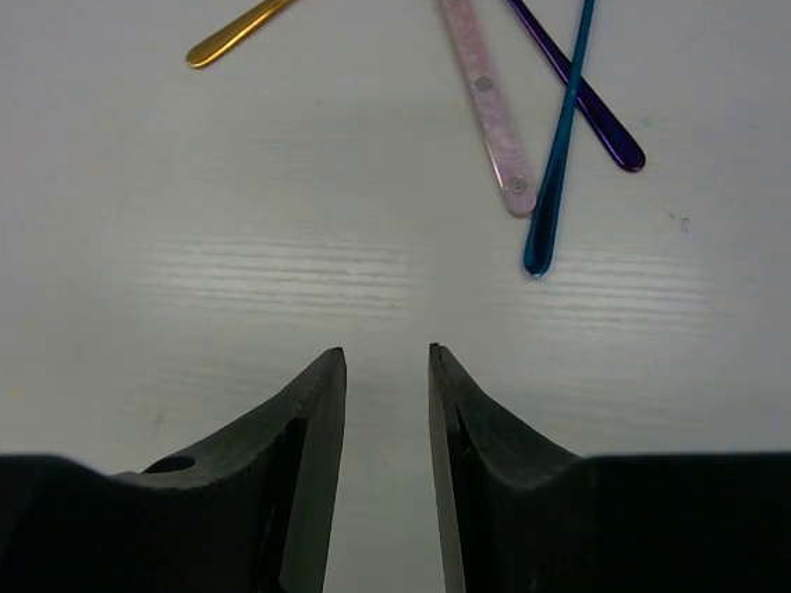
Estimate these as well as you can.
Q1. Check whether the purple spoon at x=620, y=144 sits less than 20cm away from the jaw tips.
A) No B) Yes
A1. B)

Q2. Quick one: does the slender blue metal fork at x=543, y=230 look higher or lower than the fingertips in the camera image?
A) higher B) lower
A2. A)

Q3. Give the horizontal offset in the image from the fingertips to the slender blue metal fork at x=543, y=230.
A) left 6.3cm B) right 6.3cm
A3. B)

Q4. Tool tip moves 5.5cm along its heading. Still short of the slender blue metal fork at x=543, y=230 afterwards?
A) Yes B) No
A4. A)

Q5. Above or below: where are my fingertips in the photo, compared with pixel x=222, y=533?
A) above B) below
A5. A)

